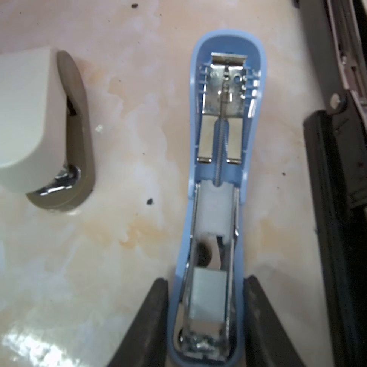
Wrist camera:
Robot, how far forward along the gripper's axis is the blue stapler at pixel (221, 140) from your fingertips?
About 2.5 cm along the axis.
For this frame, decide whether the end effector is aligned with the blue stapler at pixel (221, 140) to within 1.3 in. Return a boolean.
False
